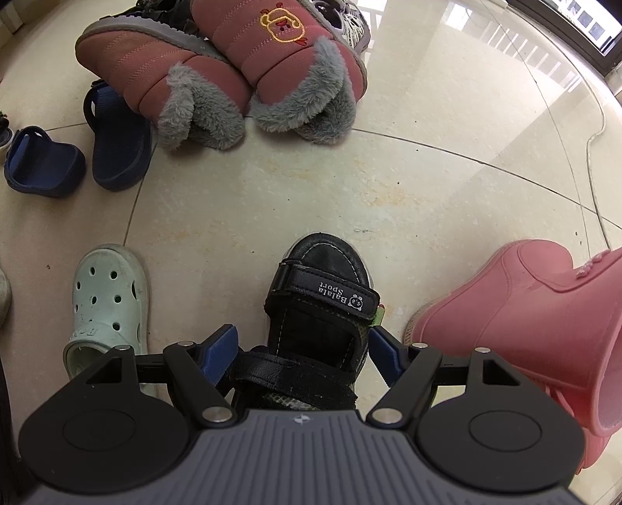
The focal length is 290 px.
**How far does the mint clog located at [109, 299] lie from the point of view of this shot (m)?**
Estimated at 0.186 m.

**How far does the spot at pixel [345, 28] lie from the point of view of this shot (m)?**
Estimated at 0.263 m.

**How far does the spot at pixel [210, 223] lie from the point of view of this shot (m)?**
Estimated at 0.250 m.

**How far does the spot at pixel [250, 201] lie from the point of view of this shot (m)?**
Estimated at 0.257 m.

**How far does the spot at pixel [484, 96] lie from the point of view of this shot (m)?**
Estimated at 0.335 m.

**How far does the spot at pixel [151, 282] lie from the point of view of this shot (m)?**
Estimated at 0.232 m.

